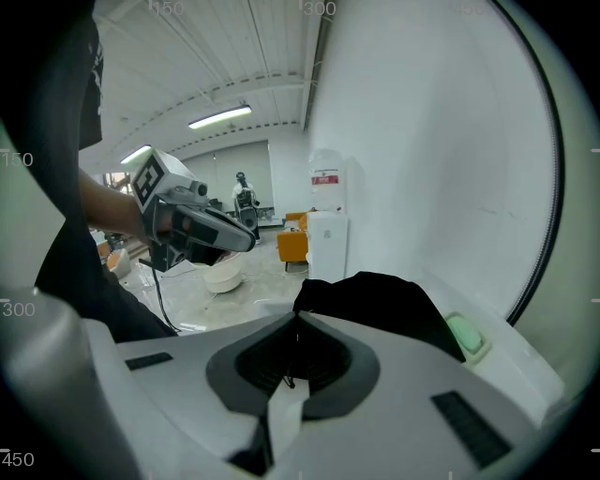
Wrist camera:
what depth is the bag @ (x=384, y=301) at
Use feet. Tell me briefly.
About 0.7ft.

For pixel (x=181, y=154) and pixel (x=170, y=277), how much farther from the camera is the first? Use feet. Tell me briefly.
Around 4.7ft, I think.

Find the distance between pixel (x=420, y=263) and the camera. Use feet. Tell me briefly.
Depth: 1.3ft.

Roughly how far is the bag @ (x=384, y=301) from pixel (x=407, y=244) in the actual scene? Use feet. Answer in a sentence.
It comes to 1.2ft.

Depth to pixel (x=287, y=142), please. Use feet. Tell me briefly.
Close to 10.4ft.

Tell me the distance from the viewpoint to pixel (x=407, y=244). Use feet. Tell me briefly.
Roughly 1.5ft from the viewpoint.

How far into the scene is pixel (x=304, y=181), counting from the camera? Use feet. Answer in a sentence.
Its depth is about 11.2ft.

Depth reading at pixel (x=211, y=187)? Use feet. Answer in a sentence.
Its depth is about 11.9ft.

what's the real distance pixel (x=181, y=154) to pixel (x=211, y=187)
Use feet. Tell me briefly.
5.1ft or so.

